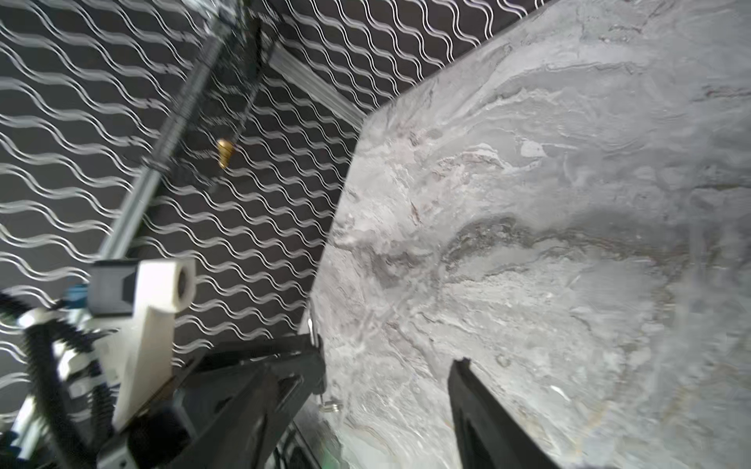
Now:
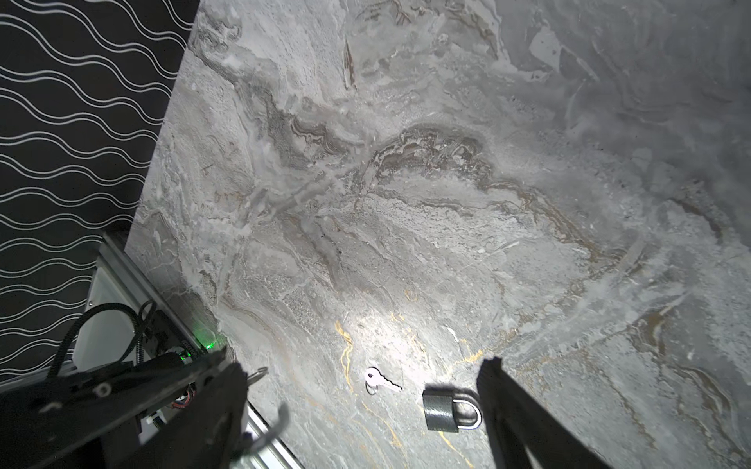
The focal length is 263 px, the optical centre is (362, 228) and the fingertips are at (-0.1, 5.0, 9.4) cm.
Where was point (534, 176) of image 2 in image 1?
[565, 221]
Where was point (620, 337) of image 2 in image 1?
out of view
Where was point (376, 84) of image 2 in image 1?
[433, 214]
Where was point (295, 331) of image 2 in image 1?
[407, 437]
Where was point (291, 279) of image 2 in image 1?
[397, 380]
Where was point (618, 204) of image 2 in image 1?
[650, 211]
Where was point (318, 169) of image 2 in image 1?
[406, 281]
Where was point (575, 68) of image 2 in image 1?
[557, 149]
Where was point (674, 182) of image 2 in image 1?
[688, 176]
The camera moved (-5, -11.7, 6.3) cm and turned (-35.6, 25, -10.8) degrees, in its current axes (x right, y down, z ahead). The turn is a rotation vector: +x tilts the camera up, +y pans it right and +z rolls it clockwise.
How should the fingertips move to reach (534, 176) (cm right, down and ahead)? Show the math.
In image 1: (565, 221)
Lens distortion: small
Corrected for the turn = (565, 221) rotated by (35.6, -25, 10.8) degrees = (451, 82)
Disparity in y = 82 − 176 = -94 px
Pixels from centre = 82 − 228 = -146 px
Depth = (focal length × move down − pixels from centre × move ahead) / disparity = (263 × (-11.7) − (-146) × 6.3) / (-94) = (-3077.1 − (-919.8)) / (-94) = -2157.3 / (-94) = 23.0 cm
Right of the camera ≈ 15.1 cm
Down from the camera ≈ -4.2 cm
From the fingertips = (right, down, depth) − fingertips = (15.1, -4.2, 23.0) − (-0.1, 5.0, 9.4) = (15.2, -9.2, 13.6) cm
Between the fingers? no
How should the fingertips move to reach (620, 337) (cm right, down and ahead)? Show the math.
In image 1: out of view, so can't triangulate
Estimated depth ≈ 20.1 cm
Right of the camera ≈ 19.8 cm
Down from the camera ≈ 7.9 cm
From the fingertips = (right, down, depth) − fingertips = (19.8, 7.9, 20.1) − (-0.1, 5.0, 9.4) = (19.9, 2.9, 10.7) cm
Between the fingers? no
